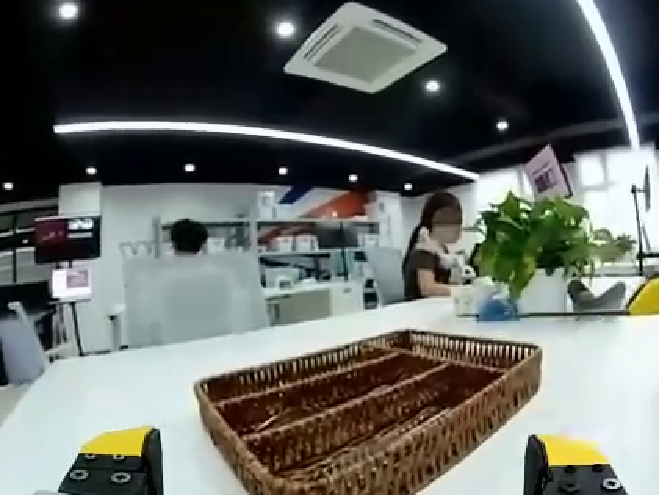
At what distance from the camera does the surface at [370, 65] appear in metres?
2.46 m.

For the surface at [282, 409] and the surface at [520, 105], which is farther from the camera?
The surface at [520, 105].

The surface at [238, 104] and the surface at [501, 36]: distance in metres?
2.57 m.

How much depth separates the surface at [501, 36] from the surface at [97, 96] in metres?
0.31 m.

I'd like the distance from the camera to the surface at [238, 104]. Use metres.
3.12 m.

